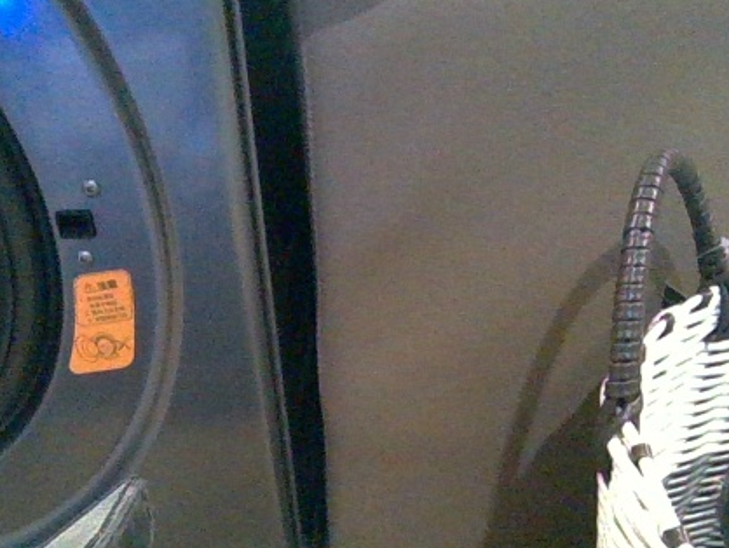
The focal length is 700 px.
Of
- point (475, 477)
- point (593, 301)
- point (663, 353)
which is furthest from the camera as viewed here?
point (475, 477)

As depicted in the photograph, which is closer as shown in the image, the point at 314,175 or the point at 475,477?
the point at 314,175

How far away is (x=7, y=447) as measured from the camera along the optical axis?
40.6 cm

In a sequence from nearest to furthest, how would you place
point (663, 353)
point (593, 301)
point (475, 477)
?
point (663, 353) < point (593, 301) < point (475, 477)

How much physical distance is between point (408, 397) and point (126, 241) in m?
0.182

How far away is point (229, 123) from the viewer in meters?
0.320

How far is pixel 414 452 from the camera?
431 millimetres

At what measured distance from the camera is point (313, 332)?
422 mm

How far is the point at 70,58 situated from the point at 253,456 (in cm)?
23.2

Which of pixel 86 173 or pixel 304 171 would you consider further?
pixel 304 171

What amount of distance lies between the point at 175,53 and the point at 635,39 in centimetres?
20.5

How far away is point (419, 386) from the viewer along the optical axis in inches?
16.06

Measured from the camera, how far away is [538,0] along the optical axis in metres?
0.316

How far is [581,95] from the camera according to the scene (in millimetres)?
333

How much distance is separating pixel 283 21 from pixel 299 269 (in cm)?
13.1

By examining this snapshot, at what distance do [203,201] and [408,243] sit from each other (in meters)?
0.107

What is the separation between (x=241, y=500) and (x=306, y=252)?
158mm

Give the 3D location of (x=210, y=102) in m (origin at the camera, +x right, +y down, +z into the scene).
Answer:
(-0.068, -0.076, 0.314)

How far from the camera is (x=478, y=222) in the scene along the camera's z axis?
14.21 inches

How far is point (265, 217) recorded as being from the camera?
36.5 centimetres

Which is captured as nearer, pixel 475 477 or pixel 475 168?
pixel 475 168

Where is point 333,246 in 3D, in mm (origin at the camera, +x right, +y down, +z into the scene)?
(-16, -14, 372)

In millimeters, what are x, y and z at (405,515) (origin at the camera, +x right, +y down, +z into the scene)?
(27, 162, 455)
